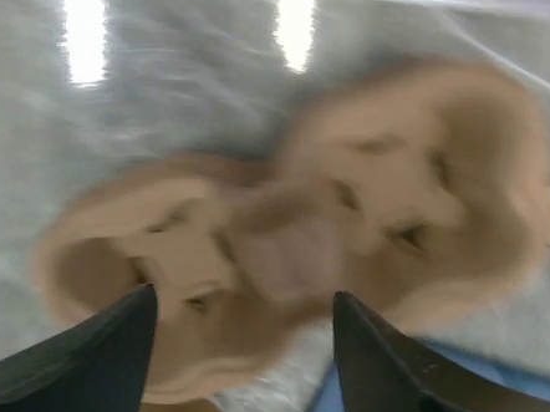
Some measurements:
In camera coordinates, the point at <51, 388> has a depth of 7.6 cm.
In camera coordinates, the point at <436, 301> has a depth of 21.1 cm.
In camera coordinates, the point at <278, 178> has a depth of 19.2 cm.
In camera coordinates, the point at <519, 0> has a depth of 24.2 cm.
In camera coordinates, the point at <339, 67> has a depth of 24.6 cm.
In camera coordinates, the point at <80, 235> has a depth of 19.1 cm.
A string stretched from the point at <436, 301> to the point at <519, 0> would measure 15.1 cm.
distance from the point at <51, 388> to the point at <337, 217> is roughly 15.0 cm
